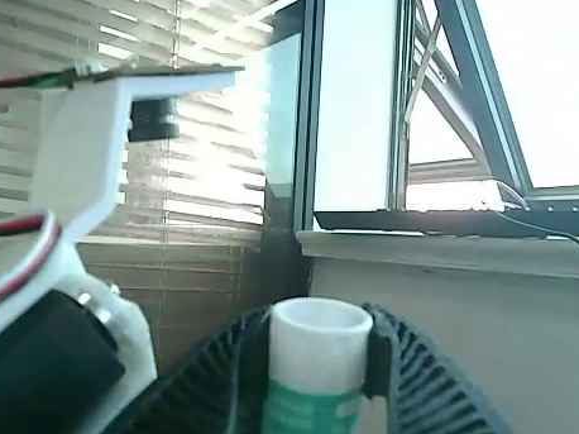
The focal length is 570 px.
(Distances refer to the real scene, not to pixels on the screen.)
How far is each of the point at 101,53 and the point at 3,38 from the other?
0.286 feet

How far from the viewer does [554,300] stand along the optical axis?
43.0cm

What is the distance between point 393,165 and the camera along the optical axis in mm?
773

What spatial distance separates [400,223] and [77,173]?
0.415m

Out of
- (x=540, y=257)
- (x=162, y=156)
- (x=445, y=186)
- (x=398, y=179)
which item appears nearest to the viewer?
(x=540, y=257)

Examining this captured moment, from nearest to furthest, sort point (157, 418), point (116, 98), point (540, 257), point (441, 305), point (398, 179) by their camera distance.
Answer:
point (157, 418), point (116, 98), point (540, 257), point (441, 305), point (398, 179)

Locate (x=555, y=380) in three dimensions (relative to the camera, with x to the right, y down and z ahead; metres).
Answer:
(0.210, 0.129, 0.434)

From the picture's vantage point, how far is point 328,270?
2.137 feet

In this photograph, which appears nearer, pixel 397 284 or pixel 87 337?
pixel 87 337

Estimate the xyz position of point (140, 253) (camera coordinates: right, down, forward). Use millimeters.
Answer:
(-155, 39, 620)

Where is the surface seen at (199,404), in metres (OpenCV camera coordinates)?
(-0.015, 0.031, 0.097)

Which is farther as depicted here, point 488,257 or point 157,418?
point 488,257

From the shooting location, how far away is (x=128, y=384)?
0.381ft

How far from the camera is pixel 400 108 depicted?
2.568 ft

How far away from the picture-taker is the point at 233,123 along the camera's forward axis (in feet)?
2.209

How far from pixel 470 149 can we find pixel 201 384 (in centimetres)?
101.1

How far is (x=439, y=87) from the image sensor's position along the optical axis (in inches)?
38.56

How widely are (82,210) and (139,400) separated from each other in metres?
0.045

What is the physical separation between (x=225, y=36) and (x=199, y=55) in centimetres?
4.3

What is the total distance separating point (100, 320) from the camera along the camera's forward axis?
0.367 feet

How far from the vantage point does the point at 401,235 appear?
0.526 meters

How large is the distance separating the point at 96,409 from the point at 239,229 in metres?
0.567

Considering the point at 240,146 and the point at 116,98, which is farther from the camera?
the point at 240,146
